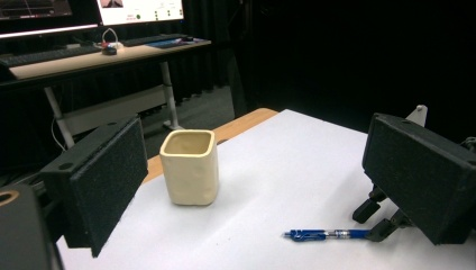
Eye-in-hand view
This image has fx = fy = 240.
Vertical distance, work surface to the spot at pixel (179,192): 1.4 in
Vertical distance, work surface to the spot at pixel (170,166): 3.5 in
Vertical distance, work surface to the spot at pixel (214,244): 0.0 in
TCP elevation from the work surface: 10.1 in
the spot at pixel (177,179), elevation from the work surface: 2.5 in
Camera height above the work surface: 11.9 in
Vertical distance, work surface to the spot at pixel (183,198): 0.9 in
